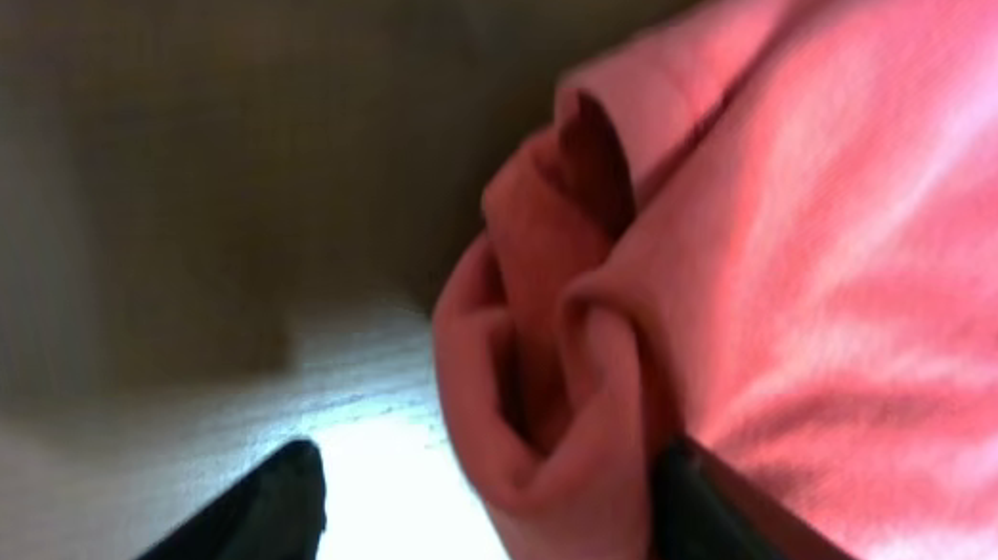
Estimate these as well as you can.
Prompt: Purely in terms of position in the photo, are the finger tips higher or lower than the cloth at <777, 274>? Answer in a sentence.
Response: In the photo, the finger tips appear lower than the cloth at <777, 274>.

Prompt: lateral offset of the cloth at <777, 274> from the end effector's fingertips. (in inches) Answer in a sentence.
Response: The TCP must translate sideways to align with the cloth at <777, 274>, by 2.3 in to the right.

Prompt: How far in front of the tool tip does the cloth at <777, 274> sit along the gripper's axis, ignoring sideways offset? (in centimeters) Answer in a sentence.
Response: Projected onto the approach axis, the distance from the fingertips to the cloth at <777, 274> comes to 3.8 cm.

